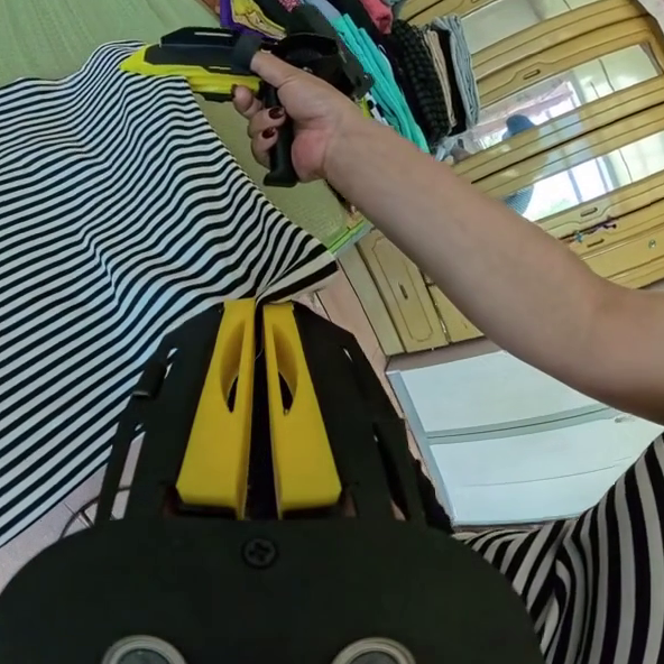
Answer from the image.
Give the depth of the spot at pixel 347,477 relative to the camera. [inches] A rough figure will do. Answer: around 3 inches
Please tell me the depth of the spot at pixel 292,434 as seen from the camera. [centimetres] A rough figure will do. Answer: around 8 centimetres
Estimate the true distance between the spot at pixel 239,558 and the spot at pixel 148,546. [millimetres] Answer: around 17 millimetres
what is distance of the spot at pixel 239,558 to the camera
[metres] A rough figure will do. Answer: around 0.05 metres
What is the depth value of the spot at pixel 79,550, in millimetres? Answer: around 37 millimetres
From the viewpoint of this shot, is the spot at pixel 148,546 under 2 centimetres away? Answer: no
